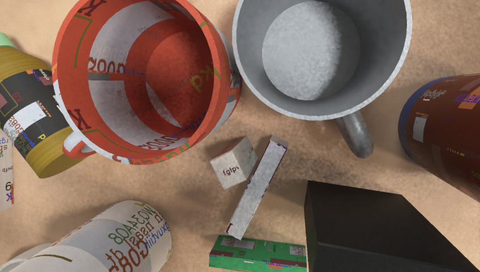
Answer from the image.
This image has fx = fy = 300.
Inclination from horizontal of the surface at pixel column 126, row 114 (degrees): 87
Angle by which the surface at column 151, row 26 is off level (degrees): 86
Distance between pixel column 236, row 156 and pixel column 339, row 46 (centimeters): 10.2
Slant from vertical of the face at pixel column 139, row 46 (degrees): 5
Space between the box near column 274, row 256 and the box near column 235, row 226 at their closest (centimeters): 1.0
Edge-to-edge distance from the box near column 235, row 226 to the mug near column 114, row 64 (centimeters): 3.1
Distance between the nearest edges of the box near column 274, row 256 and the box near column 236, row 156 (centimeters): 5.9
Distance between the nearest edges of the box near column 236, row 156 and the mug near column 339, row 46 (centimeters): 3.5
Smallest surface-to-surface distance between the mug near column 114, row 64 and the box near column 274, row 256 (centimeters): 8.1
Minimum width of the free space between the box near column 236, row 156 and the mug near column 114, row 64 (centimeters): 1.2
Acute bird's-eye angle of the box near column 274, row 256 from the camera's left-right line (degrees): 2
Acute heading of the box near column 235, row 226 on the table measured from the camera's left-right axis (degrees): 65
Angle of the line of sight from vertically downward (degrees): 13
